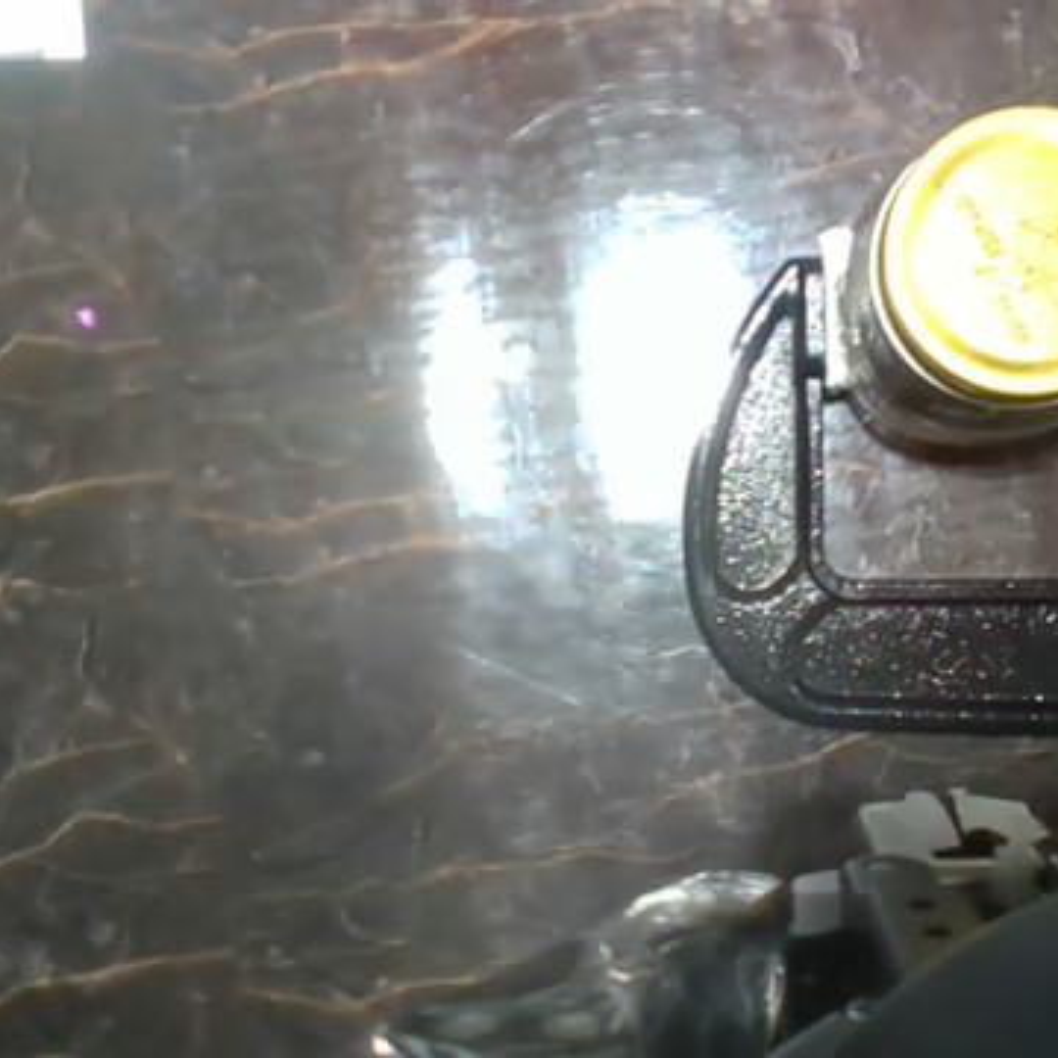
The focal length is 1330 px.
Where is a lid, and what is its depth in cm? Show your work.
Location: (1030, 221)
Edges: (1027, 110), (1027, 398)
Span in the image = 398 - 110 = 288 px
Real span ≈ 6.9 cm
Distance from the camera = focal length × real span / span in the image = 1330 × 6.9 / 288 = 31.9 cm
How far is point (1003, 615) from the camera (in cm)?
40.0
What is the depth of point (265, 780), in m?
0.41
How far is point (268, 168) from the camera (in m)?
0.41
